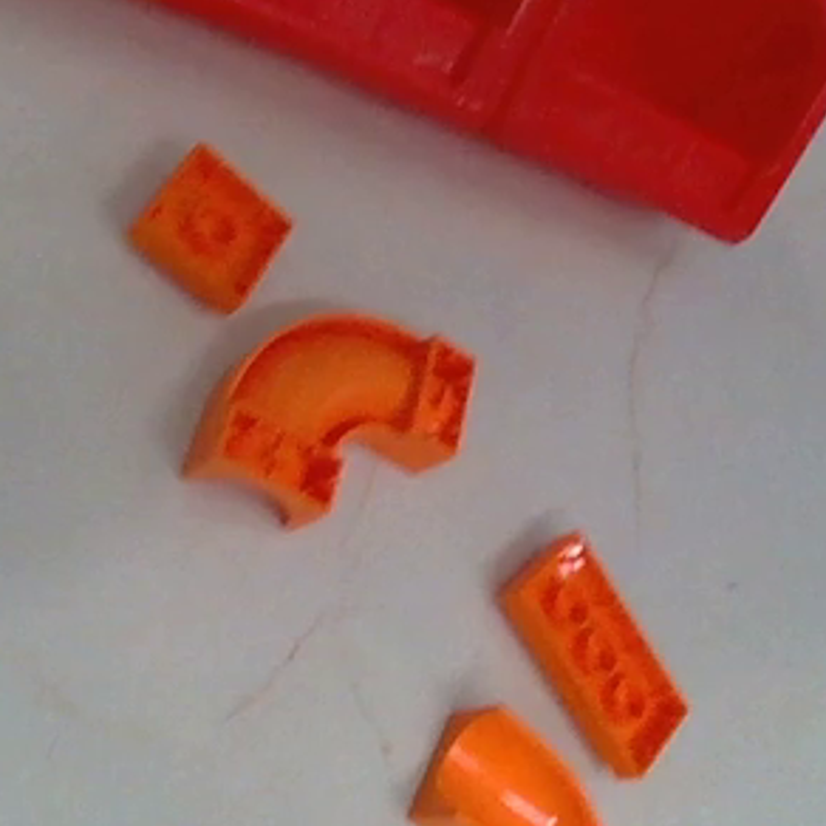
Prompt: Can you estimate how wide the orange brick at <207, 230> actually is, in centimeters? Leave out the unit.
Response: 3.1

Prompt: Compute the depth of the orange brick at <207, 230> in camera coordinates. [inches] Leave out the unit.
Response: 10.8

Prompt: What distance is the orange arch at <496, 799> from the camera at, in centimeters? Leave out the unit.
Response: 27.0

